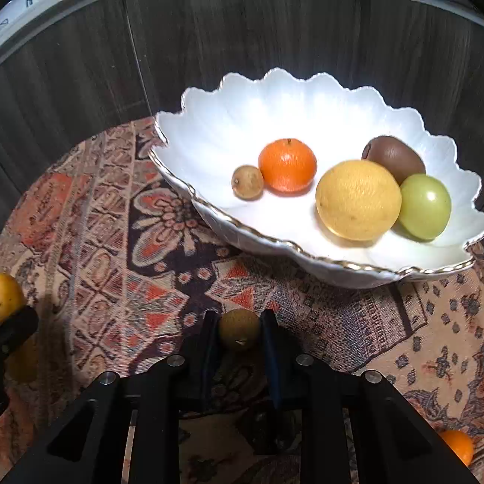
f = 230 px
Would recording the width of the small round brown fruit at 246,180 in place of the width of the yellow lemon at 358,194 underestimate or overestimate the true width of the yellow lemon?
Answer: underestimate
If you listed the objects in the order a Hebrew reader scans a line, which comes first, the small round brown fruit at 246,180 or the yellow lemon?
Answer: the yellow lemon
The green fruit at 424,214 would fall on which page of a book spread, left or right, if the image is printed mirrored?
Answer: left
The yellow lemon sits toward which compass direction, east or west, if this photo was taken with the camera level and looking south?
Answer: west
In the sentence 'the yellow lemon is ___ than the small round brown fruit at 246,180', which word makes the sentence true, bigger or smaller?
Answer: bigger
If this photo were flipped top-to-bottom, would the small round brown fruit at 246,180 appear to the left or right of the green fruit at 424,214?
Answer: left
